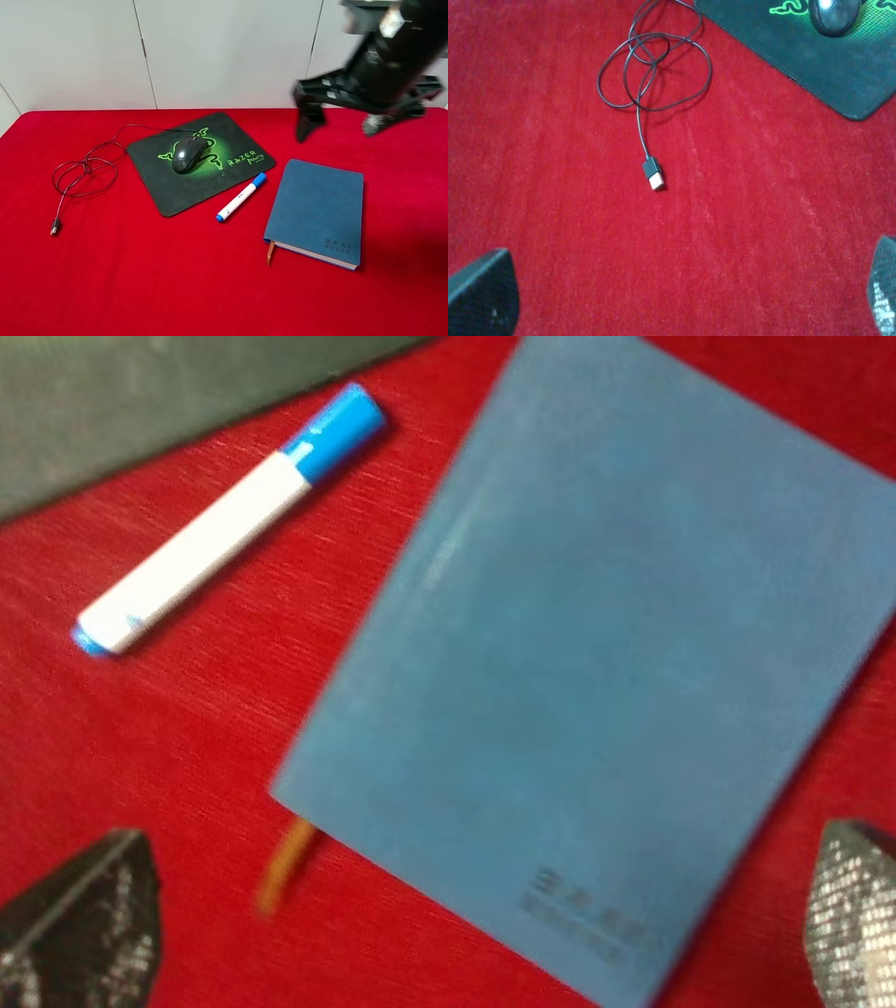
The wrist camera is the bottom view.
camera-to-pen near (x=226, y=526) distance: 31.7 cm.
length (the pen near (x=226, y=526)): 14.3 cm.
